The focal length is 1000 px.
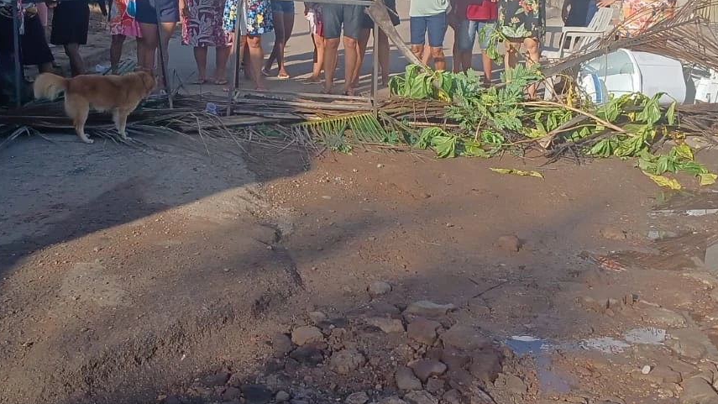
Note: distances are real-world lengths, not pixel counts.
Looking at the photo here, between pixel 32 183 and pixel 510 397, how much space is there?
3493 mm

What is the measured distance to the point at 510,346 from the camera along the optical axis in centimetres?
443

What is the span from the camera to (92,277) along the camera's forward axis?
4.67 meters

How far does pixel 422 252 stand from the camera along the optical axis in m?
5.51

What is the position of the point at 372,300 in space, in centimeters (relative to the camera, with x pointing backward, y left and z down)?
(-482, -6, 47)

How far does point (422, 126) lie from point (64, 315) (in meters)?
3.79

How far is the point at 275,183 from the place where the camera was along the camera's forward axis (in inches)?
257

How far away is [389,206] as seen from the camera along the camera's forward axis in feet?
20.6

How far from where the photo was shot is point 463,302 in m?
4.85

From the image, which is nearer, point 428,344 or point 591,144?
point 428,344

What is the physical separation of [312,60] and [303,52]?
3.54 feet

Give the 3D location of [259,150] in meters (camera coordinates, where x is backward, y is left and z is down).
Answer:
(-7.17, 0.72, -0.37)

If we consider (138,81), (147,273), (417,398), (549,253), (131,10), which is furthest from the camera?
(131,10)

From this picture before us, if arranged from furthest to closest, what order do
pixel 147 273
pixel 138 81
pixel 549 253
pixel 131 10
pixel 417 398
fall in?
1. pixel 131 10
2. pixel 138 81
3. pixel 549 253
4. pixel 147 273
5. pixel 417 398

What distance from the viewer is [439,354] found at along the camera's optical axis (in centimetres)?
427

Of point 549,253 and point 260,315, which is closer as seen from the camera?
point 260,315

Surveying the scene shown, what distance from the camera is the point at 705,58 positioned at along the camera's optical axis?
25.3 feet

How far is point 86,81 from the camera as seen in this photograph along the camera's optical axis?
674 centimetres

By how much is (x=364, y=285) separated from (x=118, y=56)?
5500 mm

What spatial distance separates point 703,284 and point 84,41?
584 centimetres

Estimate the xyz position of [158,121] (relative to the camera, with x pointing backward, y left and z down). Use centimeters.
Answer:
(-731, 149, -60)

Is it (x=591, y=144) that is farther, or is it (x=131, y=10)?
(x=131, y=10)

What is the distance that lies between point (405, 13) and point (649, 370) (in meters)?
19.8
